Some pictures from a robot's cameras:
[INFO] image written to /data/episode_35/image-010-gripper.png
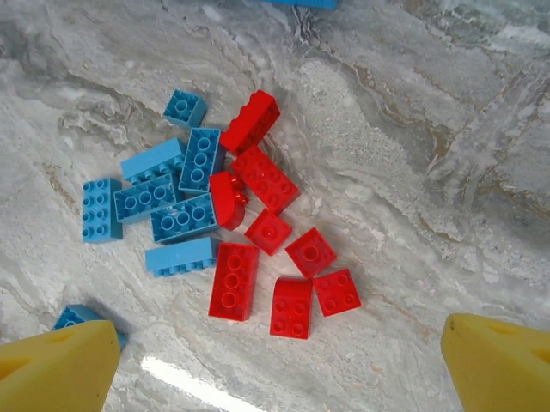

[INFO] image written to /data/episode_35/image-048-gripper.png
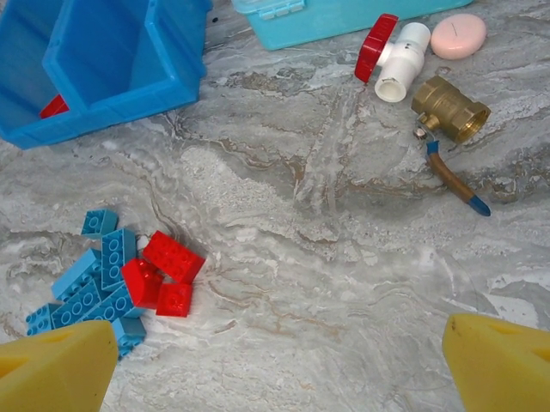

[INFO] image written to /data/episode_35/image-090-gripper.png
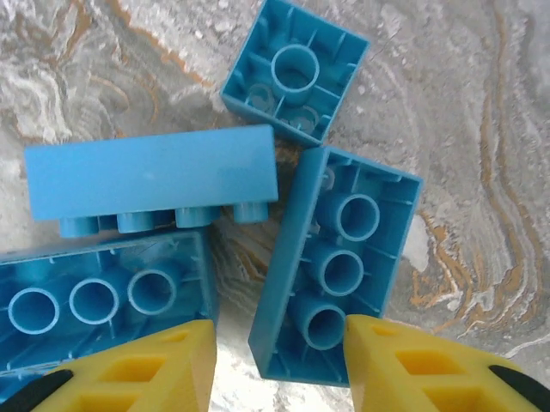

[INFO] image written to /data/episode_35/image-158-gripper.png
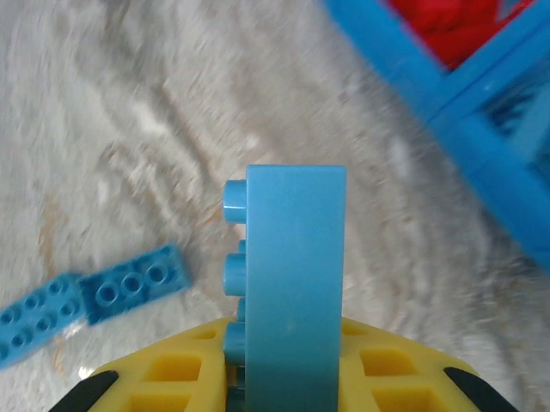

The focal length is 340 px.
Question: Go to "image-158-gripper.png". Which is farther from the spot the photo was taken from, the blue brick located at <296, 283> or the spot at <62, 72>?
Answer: the spot at <62, 72>

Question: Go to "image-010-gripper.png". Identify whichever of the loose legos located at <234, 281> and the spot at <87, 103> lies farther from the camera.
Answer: the spot at <87, 103>

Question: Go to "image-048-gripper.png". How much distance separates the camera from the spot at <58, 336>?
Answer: around 0.080 m

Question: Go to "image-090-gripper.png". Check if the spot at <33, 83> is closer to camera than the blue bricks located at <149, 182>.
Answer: no

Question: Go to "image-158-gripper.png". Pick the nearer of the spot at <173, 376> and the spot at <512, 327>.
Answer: the spot at <173, 376>

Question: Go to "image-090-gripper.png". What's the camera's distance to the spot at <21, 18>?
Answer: around 0.113 m

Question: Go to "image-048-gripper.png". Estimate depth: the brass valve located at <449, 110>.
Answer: around 0.286 m

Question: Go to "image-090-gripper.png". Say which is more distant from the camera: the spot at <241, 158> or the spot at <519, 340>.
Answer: the spot at <519, 340>

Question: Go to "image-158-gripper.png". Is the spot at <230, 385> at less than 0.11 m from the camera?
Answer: yes

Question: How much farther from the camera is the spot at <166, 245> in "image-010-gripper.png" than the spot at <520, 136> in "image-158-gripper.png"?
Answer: 0.099 m

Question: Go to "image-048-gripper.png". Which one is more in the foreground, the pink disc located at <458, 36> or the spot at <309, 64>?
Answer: the pink disc located at <458, 36>

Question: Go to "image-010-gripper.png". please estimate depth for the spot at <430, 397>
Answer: around 0.257 m

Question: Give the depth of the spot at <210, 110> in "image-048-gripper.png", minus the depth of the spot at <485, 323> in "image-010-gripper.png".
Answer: 0.351 m

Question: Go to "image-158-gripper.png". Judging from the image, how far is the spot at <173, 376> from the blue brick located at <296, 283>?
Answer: around 0.034 m

